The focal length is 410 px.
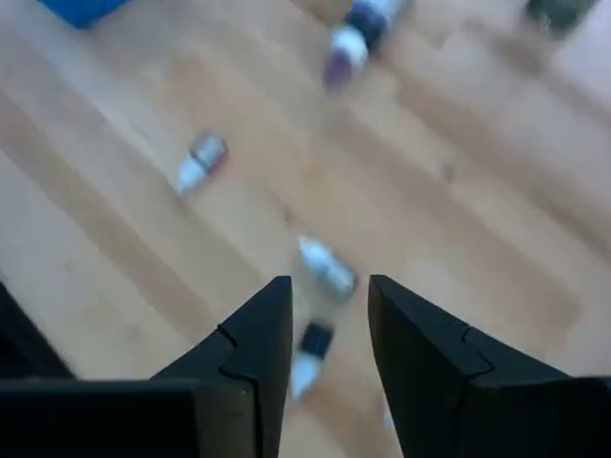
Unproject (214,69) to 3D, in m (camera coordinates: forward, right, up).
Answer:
(0.331, -0.073, 0.129)

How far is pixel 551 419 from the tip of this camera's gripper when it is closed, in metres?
0.07

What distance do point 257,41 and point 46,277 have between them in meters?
0.24

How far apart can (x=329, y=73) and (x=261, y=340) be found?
0.885 feet

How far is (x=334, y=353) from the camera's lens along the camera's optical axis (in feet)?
0.91

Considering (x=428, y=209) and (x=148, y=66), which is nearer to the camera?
(x=428, y=209)

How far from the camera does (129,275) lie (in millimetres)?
296

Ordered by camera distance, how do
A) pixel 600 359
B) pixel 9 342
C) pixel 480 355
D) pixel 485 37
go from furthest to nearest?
pixel 485 37 > pixel 9 342 > pixel 600 359 > pixel 480 355

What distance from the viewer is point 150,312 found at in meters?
0.29

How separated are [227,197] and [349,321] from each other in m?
0.12

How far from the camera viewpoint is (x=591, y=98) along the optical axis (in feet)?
1.01

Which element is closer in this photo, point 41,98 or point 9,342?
point 9,342

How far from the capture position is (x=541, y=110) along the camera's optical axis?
0.31 metres

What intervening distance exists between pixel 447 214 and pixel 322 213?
88 mm

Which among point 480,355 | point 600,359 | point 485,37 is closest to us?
point 480,355

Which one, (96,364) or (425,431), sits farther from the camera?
(96,364)

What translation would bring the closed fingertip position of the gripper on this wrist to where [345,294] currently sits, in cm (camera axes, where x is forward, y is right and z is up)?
(17.4, 1.8, -2.6)

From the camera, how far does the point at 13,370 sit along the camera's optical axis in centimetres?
28.4

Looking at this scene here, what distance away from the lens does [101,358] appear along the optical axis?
0.28m

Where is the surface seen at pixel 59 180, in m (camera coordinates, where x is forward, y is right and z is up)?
(0.316, -0.191, 0.038)

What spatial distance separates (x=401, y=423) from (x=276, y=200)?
0.757 feet

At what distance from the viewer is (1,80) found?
34.1 cm

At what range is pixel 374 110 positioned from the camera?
315mm

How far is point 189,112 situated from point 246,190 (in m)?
0.08

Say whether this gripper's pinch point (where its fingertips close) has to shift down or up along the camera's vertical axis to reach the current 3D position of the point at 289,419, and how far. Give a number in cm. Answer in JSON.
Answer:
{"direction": "down", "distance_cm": 10.6}

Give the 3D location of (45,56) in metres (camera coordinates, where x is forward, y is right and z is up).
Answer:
(0.344, -0.220, 0.146)

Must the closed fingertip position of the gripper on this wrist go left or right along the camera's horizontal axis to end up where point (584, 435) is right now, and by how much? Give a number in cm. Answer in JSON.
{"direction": "right", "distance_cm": 1.7}
